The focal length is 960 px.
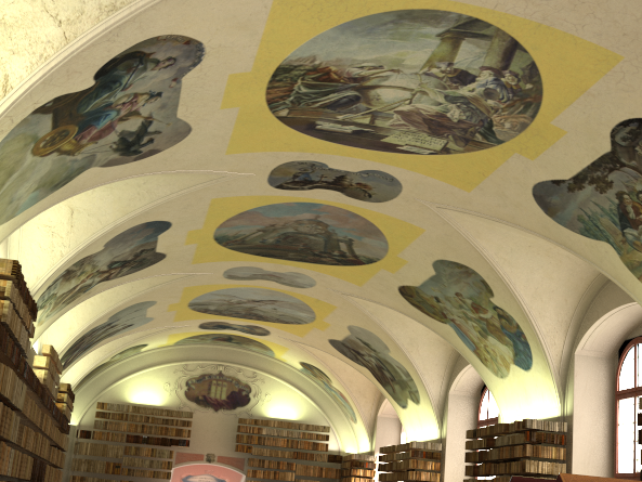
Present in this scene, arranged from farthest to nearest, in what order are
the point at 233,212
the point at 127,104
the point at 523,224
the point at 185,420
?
the point at 185,420, the point at 233,212, the point at 523,224, the point at 127,104

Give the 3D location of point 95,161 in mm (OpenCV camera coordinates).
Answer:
(-3231, -1132, 13865)

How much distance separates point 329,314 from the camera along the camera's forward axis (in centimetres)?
2746

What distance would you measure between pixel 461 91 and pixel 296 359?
22.7 meters

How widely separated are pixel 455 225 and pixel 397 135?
3.48 m

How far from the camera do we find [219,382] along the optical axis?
3566 centimetres

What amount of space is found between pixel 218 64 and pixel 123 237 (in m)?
7.26

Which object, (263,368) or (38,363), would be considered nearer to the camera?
(38,363)

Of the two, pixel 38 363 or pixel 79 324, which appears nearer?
pixel 38 363

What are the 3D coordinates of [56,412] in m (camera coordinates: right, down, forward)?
(-7.00, 4.54, 25.43)

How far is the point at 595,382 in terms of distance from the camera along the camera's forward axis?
19.4m

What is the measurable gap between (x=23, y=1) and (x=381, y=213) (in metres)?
10.0

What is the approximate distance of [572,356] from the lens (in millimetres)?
19568

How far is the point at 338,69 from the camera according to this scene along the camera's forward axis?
1301 centimetres

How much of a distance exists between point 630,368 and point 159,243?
999cm

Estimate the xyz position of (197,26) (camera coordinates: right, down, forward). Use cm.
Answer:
(-141, -245, 1108)

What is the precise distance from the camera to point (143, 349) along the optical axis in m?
34.8

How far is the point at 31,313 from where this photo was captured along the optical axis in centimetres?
1678

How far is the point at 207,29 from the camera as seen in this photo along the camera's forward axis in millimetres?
11239

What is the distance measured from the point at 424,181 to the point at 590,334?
5.27 m

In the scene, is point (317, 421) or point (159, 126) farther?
point (317, 421)

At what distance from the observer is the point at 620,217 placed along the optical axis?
47.9 feet

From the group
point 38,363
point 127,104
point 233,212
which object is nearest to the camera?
point 127,104
